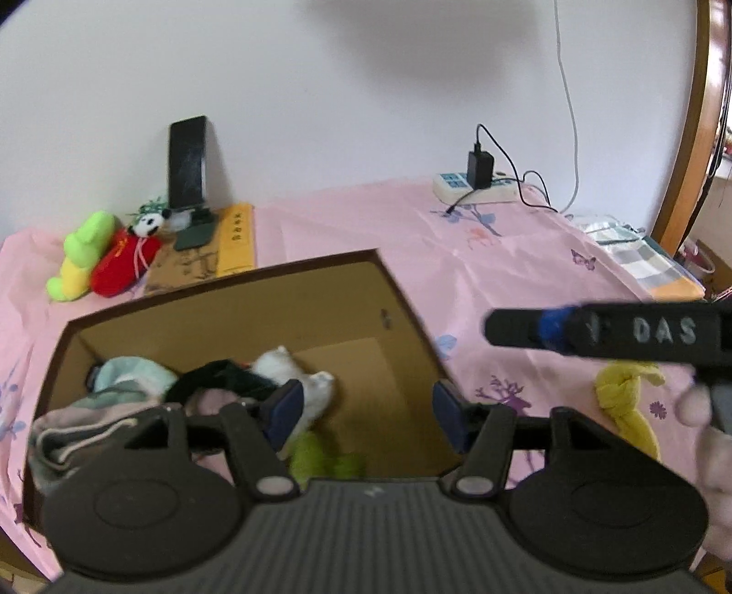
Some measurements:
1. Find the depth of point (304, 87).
48.9 centimeters
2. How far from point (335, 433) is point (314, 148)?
49.7 centimeters
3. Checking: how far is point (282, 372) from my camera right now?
25.3 centimeters
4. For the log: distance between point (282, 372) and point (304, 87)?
48.6 centimeters
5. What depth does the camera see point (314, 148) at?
57.0 centimeters
